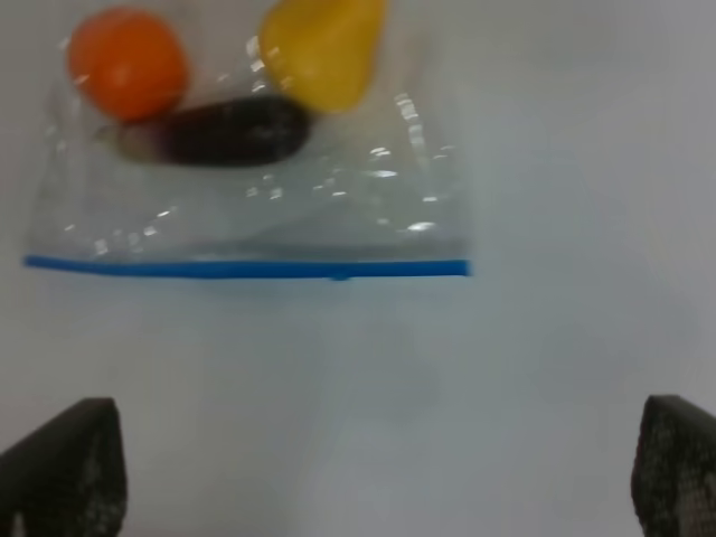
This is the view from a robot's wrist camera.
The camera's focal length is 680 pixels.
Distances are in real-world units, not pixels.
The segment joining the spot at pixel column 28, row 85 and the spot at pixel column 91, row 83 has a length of 4.1 inches.
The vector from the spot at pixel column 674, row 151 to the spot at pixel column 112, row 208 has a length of 15.0 inches.
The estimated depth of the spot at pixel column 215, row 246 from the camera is 18.7 inches.
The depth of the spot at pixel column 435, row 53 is 18.5 inches.
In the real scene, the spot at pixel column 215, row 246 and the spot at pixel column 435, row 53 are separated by 8.0 inches, point to point.
